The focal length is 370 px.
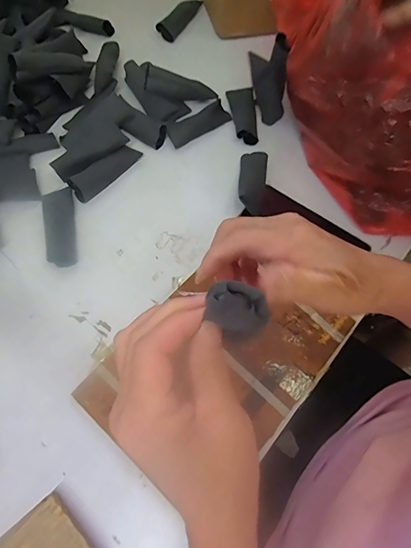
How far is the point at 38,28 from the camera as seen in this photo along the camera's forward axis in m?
0.499

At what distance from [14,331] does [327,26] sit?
0.460m

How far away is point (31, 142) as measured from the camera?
49.4 centimetres

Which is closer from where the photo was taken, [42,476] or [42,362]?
[42,476]

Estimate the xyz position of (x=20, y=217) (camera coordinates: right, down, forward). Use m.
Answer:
(-0.235, -0.071, 0.459)

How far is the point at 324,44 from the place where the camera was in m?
0.369

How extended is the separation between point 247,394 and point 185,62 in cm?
53.2

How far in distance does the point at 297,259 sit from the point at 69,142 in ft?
1.330

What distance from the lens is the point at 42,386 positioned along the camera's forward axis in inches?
15.35

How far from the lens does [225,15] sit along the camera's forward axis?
0.605m

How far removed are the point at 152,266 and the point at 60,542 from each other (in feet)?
0.924

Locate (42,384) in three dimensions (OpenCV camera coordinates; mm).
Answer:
(-174, 118, 390)

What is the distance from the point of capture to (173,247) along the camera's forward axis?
46.2 cm

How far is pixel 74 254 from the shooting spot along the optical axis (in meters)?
0.452

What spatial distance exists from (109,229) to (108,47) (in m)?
0.310

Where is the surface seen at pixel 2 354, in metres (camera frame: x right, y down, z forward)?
(-0.221, 0.088, 0.398)

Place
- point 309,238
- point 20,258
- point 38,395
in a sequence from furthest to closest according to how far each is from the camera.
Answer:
point 20,258
point 38,395
point 309,238

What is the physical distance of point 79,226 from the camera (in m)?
0.463

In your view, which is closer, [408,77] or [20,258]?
[408,77]

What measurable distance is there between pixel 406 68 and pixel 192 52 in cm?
38.3

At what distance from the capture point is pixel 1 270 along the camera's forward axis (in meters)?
0.434

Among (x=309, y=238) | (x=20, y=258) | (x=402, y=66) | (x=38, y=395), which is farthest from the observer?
(x=20, y=258)

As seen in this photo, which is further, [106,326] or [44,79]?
[44,79]
